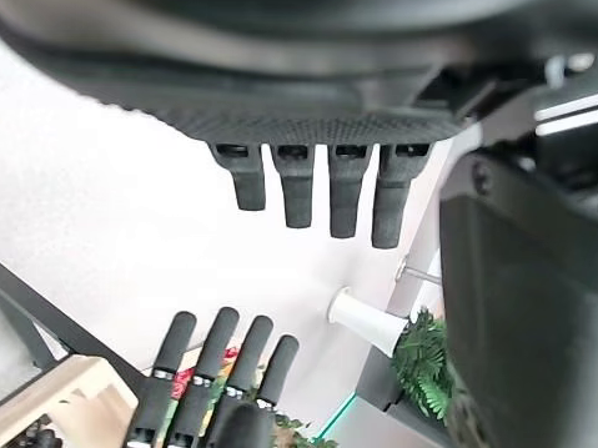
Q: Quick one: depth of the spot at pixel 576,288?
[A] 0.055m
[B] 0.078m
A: [A]
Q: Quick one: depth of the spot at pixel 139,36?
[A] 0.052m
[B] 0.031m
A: [A]
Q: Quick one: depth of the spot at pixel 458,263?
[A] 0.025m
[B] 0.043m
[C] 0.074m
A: [C]
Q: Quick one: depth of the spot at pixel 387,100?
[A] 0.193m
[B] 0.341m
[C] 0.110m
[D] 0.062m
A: [D]
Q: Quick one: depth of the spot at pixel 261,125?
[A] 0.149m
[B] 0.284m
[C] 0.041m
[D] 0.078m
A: [D]
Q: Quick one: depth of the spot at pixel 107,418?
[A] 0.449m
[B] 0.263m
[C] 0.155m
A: [A]
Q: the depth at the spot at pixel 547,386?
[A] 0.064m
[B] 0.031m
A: [A]
